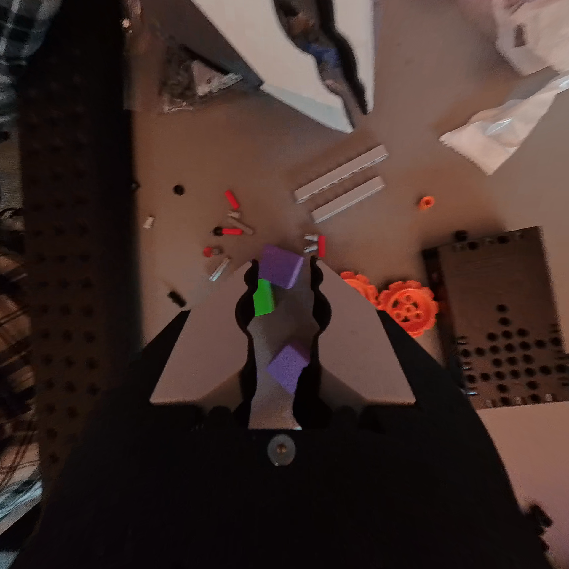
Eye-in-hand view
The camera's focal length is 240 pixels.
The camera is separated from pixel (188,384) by 6.6 cm.
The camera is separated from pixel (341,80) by 18.0 cm.
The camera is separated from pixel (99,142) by 18.5 cm.
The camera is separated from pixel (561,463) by 16.2 cm.
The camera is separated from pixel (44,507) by 20.5 cm.
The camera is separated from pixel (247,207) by 19.1 cm.
